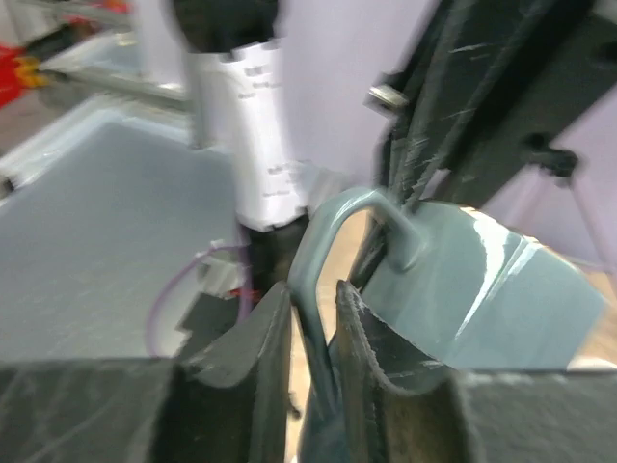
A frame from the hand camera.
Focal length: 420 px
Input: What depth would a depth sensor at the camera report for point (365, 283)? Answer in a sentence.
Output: I'd estimate 15.7 cm.
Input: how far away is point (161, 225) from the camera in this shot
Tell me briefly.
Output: 67.7 cm.
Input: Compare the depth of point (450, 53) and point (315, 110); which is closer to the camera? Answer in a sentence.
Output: Point (450, 53) sits closer.
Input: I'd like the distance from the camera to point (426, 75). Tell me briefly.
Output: 14.1 cm from the camera.
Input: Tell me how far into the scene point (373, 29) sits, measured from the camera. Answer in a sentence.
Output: I'd say 61.7 cm.
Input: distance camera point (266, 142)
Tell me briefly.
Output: Roughly 43.8 cm.
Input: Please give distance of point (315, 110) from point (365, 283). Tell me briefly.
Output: roughly 62.7 cm
